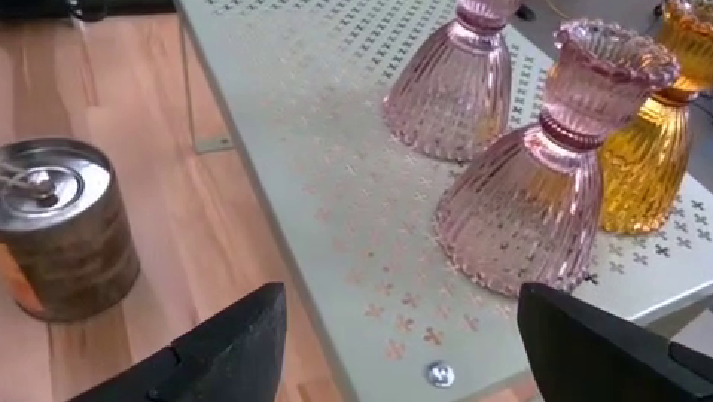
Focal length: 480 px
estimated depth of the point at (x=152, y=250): 0.352 m
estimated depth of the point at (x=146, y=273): 0.338 m
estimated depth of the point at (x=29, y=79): 0.462 m
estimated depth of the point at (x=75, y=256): 0.270 m
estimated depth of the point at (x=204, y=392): 0.063 m
